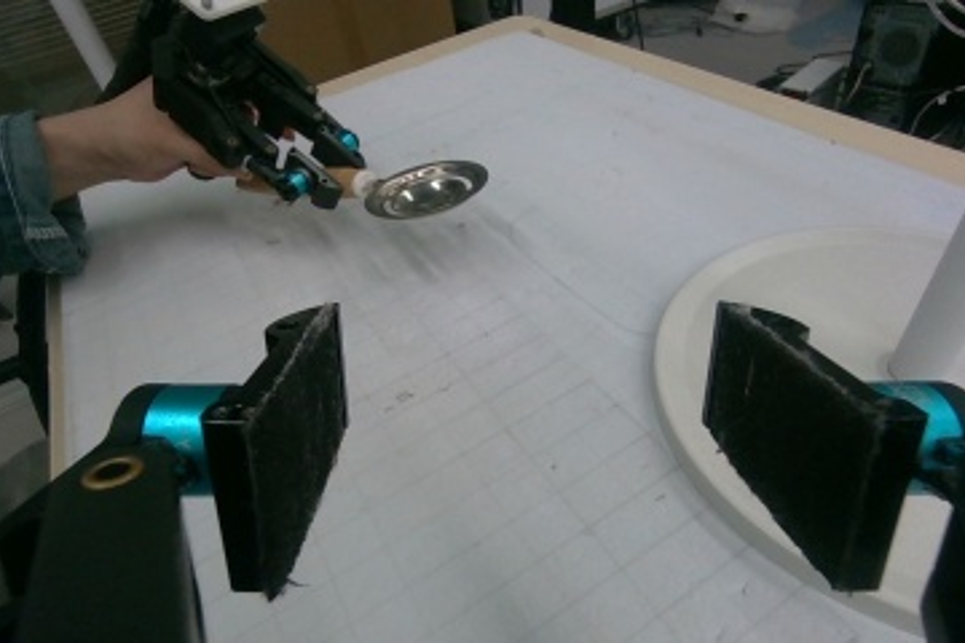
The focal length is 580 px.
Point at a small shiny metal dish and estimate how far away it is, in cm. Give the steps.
Location: (430, 188)
Opposite edges: (365, 205), (487, 175)
Size in pixels = sqrt((487 - 365)^2 + (205 - 175)^2) = 126 px
True size: about 7.3 cm
Distance = focal length * true size / size in pixels = 580 * 7.3 / 126 = 33.6 cm
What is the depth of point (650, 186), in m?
0.390
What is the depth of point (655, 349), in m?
0.271
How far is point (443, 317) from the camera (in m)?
0.329
